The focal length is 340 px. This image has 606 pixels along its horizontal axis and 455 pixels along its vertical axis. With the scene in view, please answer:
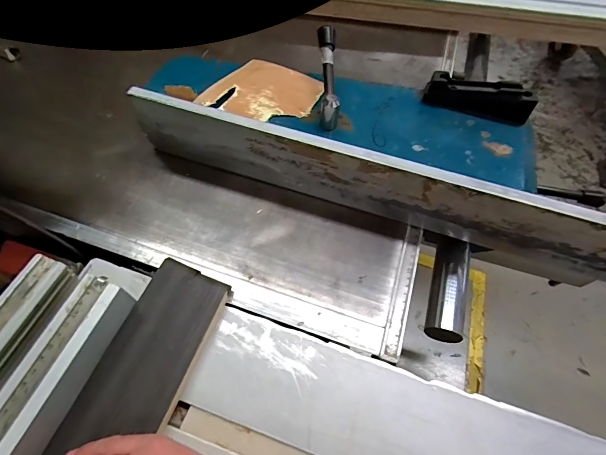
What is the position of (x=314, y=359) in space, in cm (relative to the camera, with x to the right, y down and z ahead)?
(1.2, 13.4, 34.4)

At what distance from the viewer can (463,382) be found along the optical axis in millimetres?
1126

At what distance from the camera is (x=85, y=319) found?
11.71 inches

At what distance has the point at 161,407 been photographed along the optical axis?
30.0 cm

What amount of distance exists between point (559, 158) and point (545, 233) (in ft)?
5.268

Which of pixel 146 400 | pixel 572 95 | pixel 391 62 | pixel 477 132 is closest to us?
pixel 146 400

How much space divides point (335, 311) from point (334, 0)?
24.07 inches

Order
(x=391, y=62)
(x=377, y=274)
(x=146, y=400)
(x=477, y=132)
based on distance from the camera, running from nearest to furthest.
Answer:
(x=146, y=400) < (x=377, y=274) < (x=477, y=132) < (x=391, y=62)

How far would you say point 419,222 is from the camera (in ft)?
1.432

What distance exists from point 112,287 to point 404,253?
31.7cm

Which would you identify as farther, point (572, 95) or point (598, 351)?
point (572, 95)

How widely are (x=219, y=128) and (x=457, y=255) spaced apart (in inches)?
13.83

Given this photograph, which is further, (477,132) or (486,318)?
(486,318)

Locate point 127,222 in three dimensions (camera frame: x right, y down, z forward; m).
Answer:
(-0.219, -0.007, 0.421)

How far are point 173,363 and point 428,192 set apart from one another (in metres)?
0.316

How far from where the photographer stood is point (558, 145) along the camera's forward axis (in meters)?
1.640

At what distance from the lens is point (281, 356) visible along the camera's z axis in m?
0.345

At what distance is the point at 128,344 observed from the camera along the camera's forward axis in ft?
1.064

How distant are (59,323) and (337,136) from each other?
355 millimetres

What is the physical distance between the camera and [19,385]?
0.266 metres

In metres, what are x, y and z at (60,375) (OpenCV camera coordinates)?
(-0.201, 0.122, 0.279)

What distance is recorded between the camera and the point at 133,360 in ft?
1.039

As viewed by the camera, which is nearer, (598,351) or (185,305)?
(185,305)
